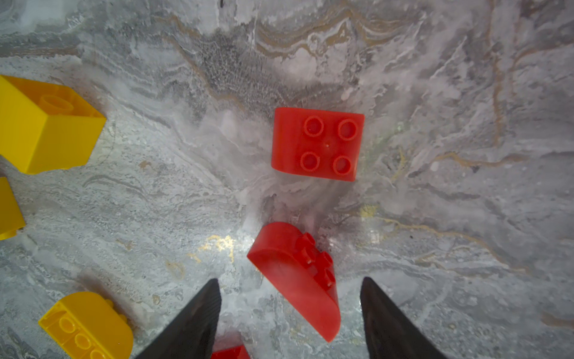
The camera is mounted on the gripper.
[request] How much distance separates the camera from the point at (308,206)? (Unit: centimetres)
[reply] 13.0
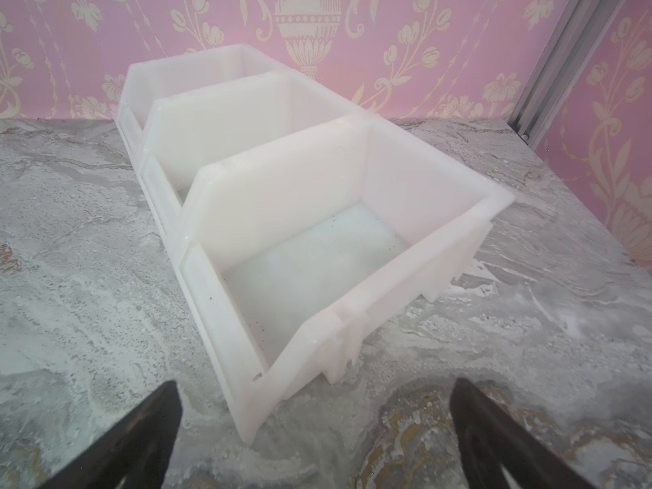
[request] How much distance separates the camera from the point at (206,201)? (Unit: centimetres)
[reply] 16.4
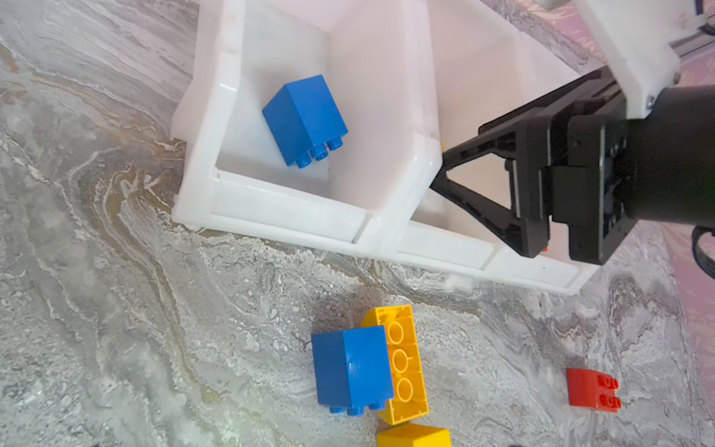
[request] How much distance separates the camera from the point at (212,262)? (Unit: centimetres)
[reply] 21.6
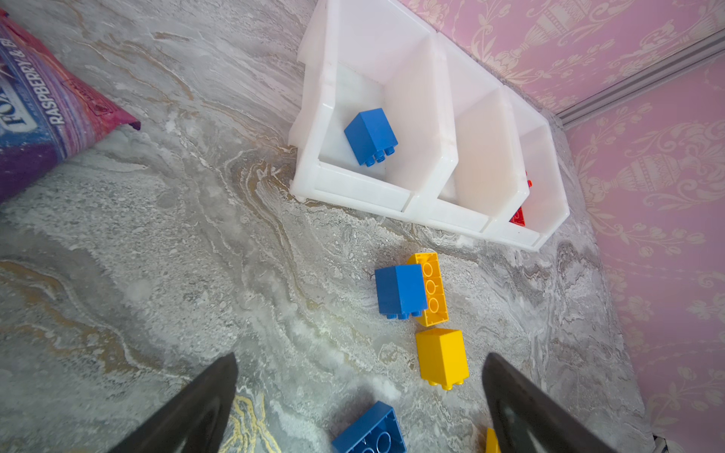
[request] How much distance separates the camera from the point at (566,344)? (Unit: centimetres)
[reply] 41.1
